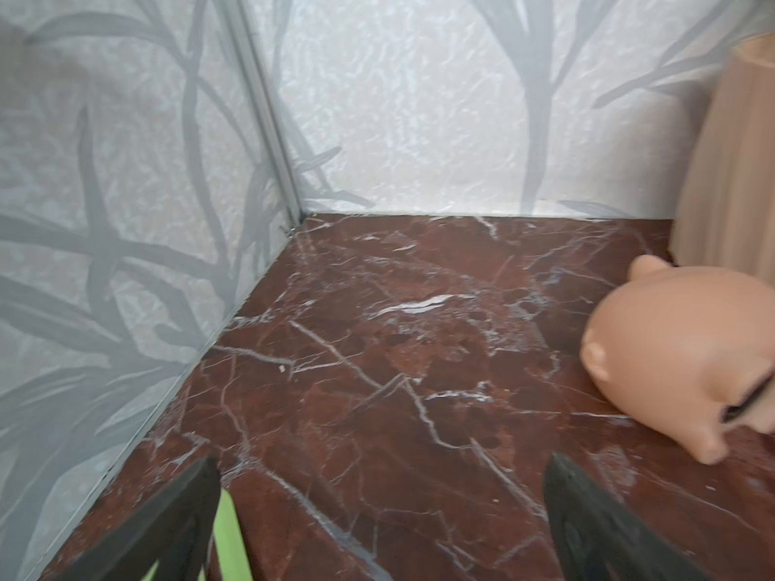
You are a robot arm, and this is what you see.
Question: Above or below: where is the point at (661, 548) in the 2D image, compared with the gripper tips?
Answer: below

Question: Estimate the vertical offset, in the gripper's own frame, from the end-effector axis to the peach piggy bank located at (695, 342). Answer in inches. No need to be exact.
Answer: 1 down

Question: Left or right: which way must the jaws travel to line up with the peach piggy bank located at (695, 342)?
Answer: right

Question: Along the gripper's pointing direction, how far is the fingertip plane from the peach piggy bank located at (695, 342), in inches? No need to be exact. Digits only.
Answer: 4

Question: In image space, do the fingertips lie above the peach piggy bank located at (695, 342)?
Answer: no

